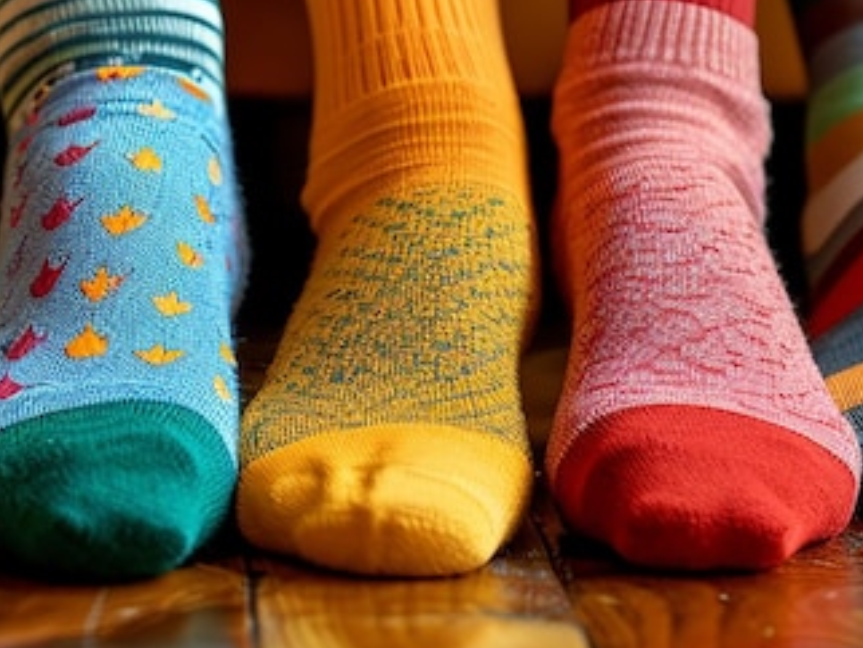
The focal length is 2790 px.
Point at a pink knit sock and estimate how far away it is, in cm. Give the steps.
Location: (682, 306)
Edge pixels: (639, 1), (719, 563)
Size in the image = sqrt((719 - 639)^2 + (563 - 1)^2) = 568 px
Physical size ≈ 17.5 cm
Depth = focal length * physical size / size in the image = 2790 * 17.5 / 568 = 86.0 cm
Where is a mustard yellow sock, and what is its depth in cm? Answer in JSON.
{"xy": [400, 223], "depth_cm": 90.9}
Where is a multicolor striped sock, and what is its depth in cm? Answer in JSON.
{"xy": [97, 180], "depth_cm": 89.2}
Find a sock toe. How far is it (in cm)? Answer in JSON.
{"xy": [92, 499], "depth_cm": 77.2}
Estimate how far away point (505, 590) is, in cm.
77.1
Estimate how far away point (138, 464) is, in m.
0.784
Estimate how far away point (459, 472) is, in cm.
79.3
